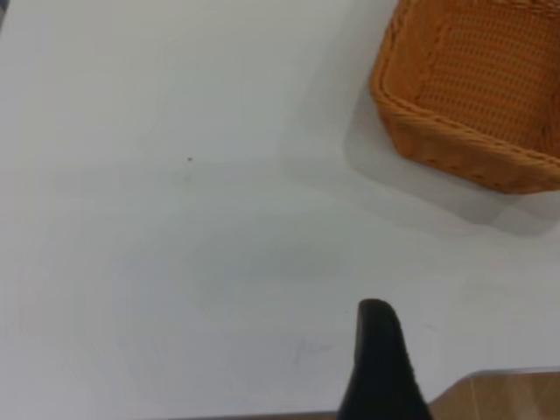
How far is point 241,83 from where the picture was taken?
552mm

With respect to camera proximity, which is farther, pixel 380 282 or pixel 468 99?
pixel 468 99

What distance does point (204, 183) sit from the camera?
19.48 inches

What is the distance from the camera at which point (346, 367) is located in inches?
16.37

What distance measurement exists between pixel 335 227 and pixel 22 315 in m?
0.269

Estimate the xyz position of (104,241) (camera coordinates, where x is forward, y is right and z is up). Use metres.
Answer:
(0.467, -0.157, -0.022)

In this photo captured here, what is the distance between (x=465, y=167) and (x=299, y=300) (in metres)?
0.184

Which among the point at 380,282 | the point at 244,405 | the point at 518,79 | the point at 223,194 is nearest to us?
the point at 244,405

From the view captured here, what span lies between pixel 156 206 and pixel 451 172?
272mm

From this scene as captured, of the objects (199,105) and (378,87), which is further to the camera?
(199,105)

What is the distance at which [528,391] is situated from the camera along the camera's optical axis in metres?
1.403

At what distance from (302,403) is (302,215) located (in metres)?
0.160

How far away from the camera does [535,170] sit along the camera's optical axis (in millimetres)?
408

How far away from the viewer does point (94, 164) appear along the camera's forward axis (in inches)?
19.82

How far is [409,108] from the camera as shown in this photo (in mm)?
421

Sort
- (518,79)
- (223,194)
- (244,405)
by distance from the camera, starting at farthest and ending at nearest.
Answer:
1. (518,79)
2. (223,194)
3. (244,405)

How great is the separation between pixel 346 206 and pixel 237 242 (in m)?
0.103

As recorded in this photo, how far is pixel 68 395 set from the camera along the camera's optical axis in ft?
1.340

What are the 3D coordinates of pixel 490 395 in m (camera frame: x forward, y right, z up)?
(1.398, 0.527, -0.465)

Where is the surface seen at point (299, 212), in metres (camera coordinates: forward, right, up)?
(0.481, 0.012, 0.004)

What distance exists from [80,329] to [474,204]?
0.353m

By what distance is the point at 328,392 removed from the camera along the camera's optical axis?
0.407 meters
